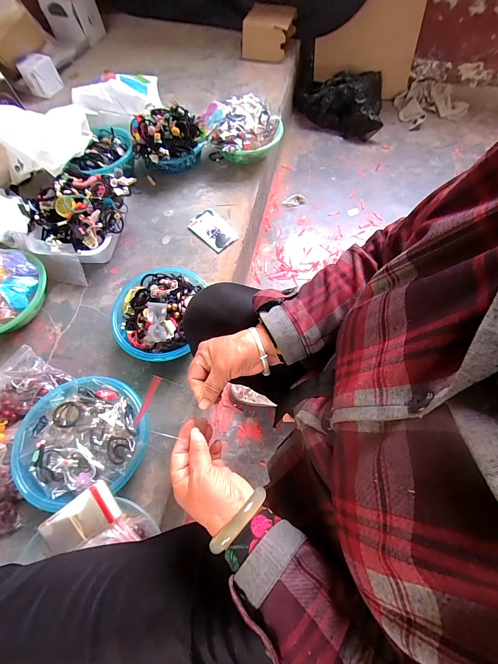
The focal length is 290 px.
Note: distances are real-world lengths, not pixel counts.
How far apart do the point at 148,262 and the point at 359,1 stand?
151.5cm

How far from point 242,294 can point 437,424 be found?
0.31 metres

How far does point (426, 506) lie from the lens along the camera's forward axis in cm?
16.0

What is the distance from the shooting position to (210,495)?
0.28 m

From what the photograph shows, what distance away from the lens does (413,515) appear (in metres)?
0.17

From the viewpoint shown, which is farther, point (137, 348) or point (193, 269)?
point (193, 269)

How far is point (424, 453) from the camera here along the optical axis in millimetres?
170

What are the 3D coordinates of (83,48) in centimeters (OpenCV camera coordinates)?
(-77.6, -133.4, 134.5)

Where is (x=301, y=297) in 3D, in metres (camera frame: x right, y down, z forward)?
(0.066, -0.044, 0.361)

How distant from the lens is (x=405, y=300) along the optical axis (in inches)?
8.16

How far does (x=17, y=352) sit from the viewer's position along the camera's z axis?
2.120ft

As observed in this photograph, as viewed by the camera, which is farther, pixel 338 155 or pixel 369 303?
pixel 338 155

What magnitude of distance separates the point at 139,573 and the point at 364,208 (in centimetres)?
123.2

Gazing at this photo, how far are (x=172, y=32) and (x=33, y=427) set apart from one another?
77.72 inches

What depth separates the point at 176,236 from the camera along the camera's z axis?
82.4cm

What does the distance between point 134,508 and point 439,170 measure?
1543 millimetres

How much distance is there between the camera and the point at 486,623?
0.433 ft

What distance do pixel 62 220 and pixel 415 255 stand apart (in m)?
0.80

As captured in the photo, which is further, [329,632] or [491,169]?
[329,632]

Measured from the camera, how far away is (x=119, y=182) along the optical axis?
76.7cm

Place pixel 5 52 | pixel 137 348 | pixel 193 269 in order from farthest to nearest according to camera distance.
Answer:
1. pixel 5 52
2. pixel 193 269
3. pixel 137 348

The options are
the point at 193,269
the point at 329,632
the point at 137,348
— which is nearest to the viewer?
the point at 329,632

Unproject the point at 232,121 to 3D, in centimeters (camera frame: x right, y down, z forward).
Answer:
(-4.9, -64.1, 87.0)
